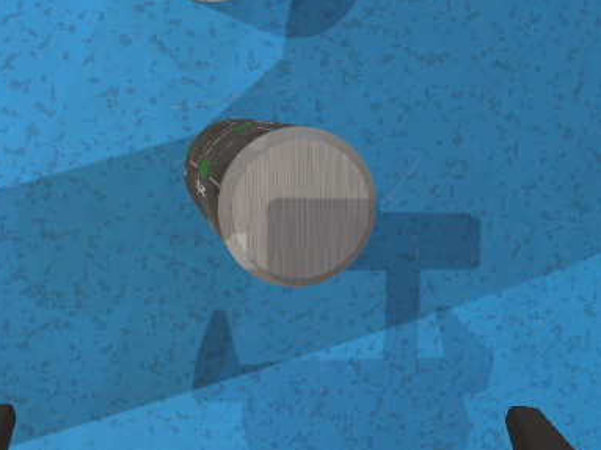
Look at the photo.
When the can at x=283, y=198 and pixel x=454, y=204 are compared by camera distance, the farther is pixel x=454, y=204.
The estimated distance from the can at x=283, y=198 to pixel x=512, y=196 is 0.211m.
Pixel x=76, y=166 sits 0.325m from the camera.
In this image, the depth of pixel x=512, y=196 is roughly 0.388m.
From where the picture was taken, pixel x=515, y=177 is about 0.386m away.
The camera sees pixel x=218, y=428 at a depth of 0.368m.
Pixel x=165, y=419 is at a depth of 0.359m.
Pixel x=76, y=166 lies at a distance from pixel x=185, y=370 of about 0.120m.
